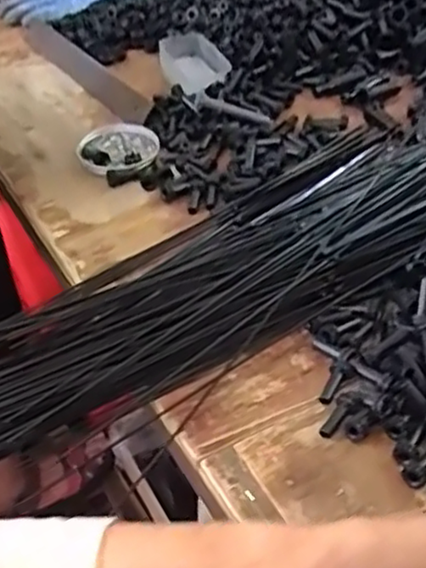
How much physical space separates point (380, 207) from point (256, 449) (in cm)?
26.4

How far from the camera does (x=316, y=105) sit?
33.54 inches

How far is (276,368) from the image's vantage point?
0.552 meters

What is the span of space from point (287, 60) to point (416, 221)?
13.83 inches

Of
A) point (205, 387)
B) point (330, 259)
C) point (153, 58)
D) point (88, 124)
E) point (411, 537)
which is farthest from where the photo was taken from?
point (153, 58)

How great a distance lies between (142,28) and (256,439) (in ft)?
2.237

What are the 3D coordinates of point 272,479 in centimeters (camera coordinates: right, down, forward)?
(4.3, 14.2, 47.0)

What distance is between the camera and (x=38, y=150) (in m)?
0.791

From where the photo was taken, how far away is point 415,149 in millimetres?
744

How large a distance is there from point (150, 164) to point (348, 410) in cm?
37.8

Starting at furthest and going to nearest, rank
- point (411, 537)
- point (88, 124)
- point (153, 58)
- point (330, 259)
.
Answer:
1. point (153, 58)
2. point (88, 124)
3. point (330, 259)
4. point (411, 537)

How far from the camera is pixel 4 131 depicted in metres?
0.822

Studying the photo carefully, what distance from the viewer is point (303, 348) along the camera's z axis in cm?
56.4

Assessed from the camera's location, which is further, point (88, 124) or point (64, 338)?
point (88, 124)

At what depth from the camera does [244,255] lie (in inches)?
24.01

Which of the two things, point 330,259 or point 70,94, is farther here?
point 70,94

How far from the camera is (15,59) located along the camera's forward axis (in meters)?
0.985

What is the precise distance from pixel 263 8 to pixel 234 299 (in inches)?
20.75

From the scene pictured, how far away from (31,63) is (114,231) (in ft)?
1.337

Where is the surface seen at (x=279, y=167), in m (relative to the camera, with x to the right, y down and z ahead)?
(0.070, -0.117, 0.743)

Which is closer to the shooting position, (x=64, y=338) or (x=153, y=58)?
(x=64, y=338)

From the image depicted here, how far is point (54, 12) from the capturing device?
3.514 feet

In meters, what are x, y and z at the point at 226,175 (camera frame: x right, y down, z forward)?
(0.013, -0.109, 0.739)
